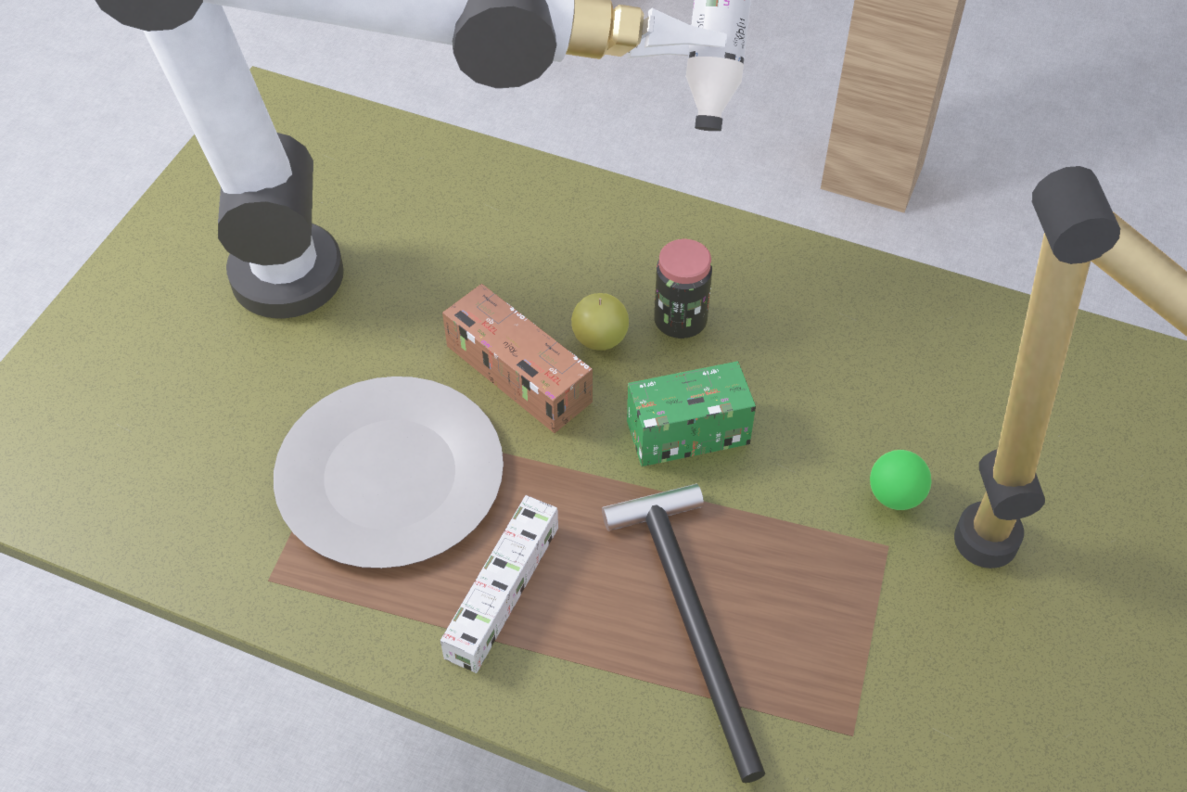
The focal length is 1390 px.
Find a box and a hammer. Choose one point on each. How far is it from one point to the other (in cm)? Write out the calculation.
Box: at (500, 584), depth ≈ 145.1 cm
Hammer: at (692, 612), depth ≈ 145.2 cm
Offset across the image ≈ 20.3 cm
Depth offset = 145.2 - 145.1 = 0.1 cm
Total distance = √(offset across the image² + depth offset²) = √(20.3² + 0.1²) = 20.3 cm
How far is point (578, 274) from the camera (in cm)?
176.7
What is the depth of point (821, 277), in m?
1.763
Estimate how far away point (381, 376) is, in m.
1.670
